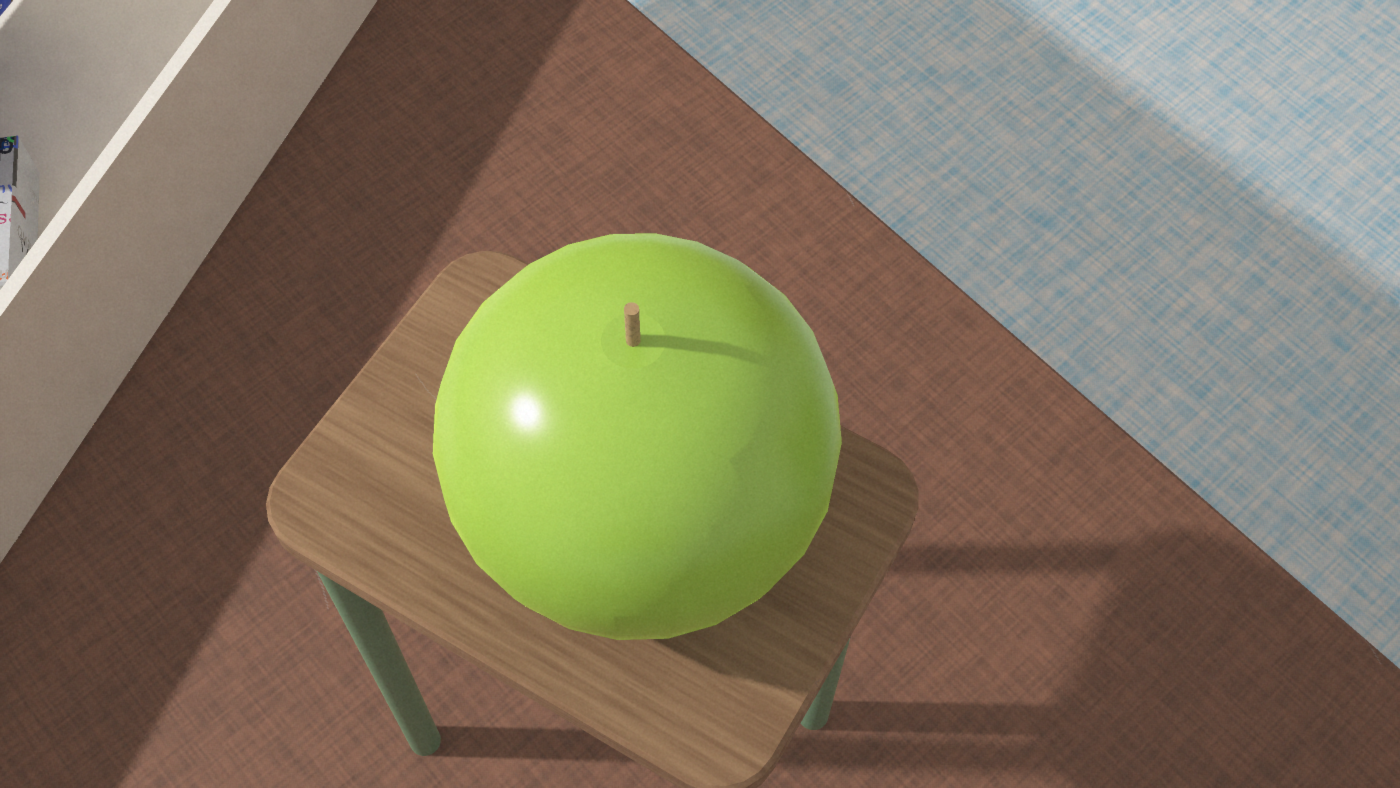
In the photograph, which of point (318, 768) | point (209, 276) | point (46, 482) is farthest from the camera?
point (209, 276)

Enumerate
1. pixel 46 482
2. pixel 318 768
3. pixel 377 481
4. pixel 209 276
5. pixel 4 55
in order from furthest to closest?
pixel 4 55 > pixel 209 276 > pixel 46 482 > pixel 318 768 > pixel 377 481

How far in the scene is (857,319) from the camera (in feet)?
1.788

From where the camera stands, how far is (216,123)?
529mm

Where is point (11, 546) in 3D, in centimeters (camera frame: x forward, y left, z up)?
(49.9, 22.0, -4.9)

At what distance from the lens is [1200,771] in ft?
1.541

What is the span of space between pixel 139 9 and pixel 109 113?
51mm

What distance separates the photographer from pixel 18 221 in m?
0.534

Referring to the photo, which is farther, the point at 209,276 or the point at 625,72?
the point at 625,72

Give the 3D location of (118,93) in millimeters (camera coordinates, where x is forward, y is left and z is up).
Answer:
(584, 217, 112)

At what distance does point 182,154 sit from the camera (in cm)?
51.6

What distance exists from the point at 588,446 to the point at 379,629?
143 millimetres

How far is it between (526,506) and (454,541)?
0.064m

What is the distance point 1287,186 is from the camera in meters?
1.583

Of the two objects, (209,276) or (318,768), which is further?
(209,276)

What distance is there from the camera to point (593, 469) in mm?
259

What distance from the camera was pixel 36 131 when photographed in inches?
22.64

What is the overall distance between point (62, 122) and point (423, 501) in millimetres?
330

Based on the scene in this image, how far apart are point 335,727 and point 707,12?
4.337 feet

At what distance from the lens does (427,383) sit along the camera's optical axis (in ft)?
1.118

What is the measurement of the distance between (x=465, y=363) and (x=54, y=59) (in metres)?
0.394

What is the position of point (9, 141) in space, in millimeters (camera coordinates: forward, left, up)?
(544, 240, 88)

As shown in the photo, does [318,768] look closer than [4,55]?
Yes
